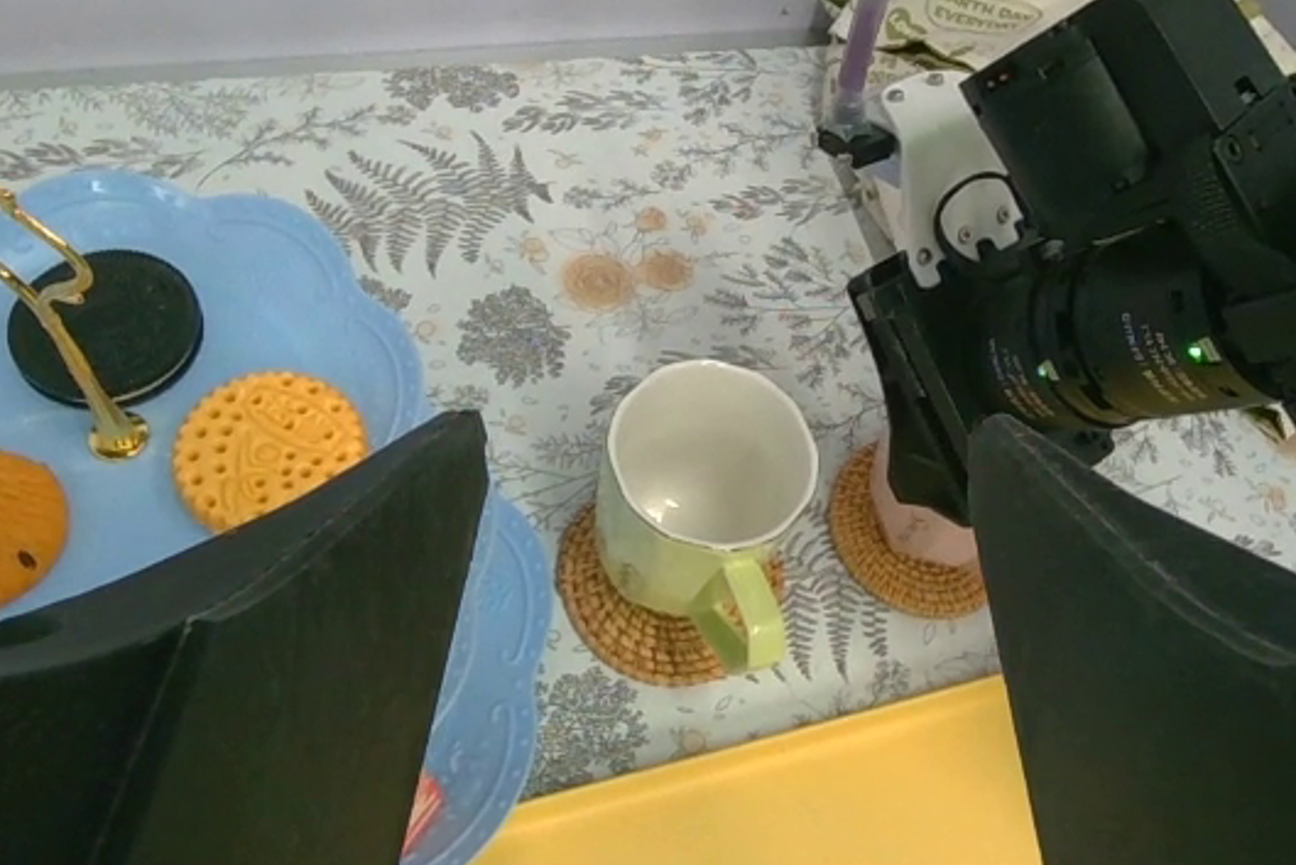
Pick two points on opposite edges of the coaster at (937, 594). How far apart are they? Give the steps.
Physical size ≈ 9.0 cm
Opposite edges: (836, 478), (954, 619)
Size in pixels = √((954 − 836)² + (619 − 478)²) = 184 px
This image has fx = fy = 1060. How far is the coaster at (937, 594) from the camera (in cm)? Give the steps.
Depth = focal length × physical size ÷ size in pixels = 1060 × 9.0 ÷ 184 = 51.8 cm
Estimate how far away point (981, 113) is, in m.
0.290
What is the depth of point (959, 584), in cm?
52.8
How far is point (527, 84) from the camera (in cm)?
67.3
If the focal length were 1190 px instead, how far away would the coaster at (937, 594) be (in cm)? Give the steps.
Depth = focal length × physical size ÷ size in pixels = 1190 × 9.0 ÷ 184 = 58.2 cm
